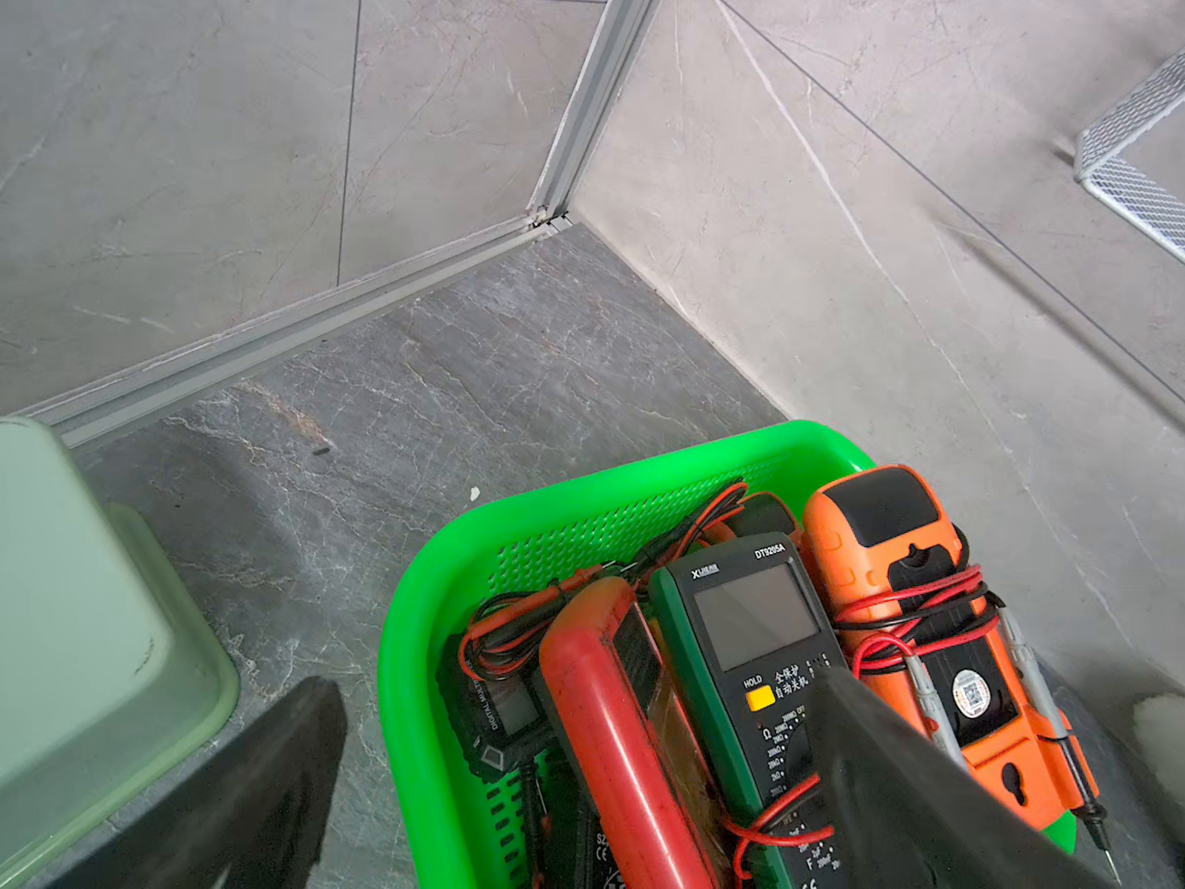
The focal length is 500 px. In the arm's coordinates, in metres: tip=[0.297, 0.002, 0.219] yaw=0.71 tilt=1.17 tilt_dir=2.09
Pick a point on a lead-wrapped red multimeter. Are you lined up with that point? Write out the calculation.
Lead-wrapped red multimeter: pixel (603, 690)
Where the gripper would land, going straight down: (439, 767)
Gap right in the image ≈ 0.056 m
Gap up in the image ≈ 0.025 m
Image right, in the arm's axes = (cos(yaw), sin(yaw)) = (cos(0.71), sin(0.71)) = (0.758, 0.652)
Image up, in the arm's axes = (-sin(yaw), cos(yaw)) = (-0.652, 0.758)
Move = gap right * image right + gap up * image up = 0.056 * (0.758, 0.652) + 0.025 * (-0.652, 0.758) = (0.026, 0.055) m
Goal = tip + move = (0.297, 0.002) + (0.026, 0.055) = (0.323, 0.057) m
Distance to move = sqrt(0.026^2 + 0.055^2) = 0.061 m
Lined up (within 0.02 m)? 0.061 >= 0.02, so no
